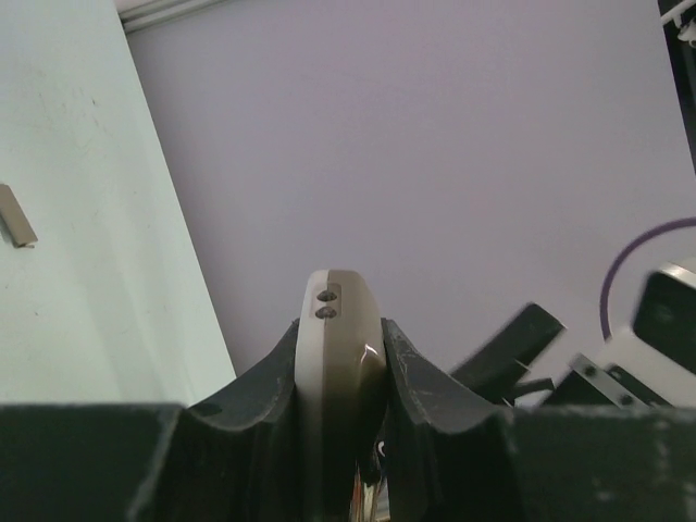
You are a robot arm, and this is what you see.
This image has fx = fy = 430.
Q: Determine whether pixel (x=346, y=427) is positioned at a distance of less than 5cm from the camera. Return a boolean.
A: False
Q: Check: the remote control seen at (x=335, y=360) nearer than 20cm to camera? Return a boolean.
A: True
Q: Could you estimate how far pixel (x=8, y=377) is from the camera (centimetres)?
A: 32.6
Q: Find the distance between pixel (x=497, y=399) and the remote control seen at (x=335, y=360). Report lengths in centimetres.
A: 15.5
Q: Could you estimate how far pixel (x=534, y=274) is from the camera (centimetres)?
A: 79.1
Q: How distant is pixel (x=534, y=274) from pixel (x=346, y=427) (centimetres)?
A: 78.3
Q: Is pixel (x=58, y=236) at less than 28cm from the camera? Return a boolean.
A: False
